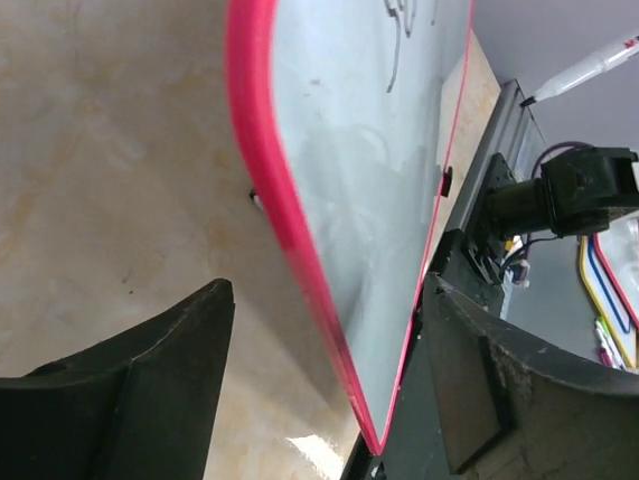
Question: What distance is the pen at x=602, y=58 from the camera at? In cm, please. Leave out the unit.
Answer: 18.3

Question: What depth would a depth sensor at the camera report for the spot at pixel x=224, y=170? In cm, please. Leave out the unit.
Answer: 27.3

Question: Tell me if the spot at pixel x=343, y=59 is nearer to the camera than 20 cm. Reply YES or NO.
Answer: YES.

